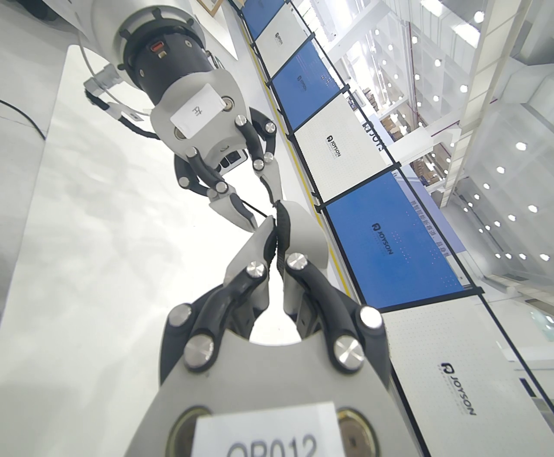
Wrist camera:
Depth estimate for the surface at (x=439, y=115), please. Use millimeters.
5167mm
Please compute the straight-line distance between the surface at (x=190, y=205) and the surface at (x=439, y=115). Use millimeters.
7016mm
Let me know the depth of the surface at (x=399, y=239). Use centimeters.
213.4cm
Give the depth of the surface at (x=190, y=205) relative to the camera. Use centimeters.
37.7cm
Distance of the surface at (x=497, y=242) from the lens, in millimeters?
5733mm
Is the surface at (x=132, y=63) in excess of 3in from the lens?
yes
